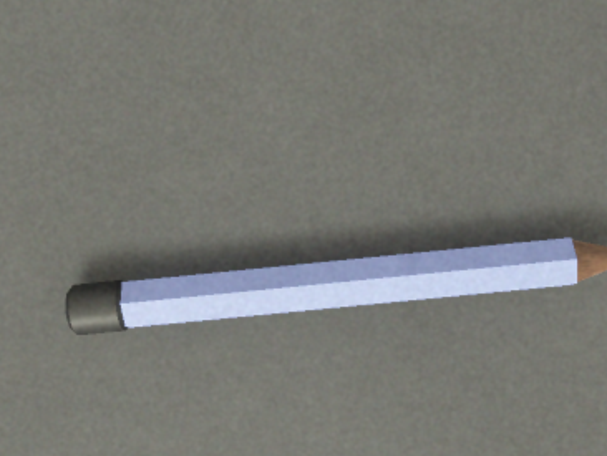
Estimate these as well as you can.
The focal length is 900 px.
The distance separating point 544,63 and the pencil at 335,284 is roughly 2.3 inches.
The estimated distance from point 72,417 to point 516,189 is 4.4 inches.
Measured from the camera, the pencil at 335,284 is 7.2 inches away.
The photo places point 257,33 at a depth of 6.8 inches.
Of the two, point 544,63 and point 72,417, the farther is point 72,417.
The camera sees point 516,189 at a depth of 7.3 inches.
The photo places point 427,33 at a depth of 6.8 inches.
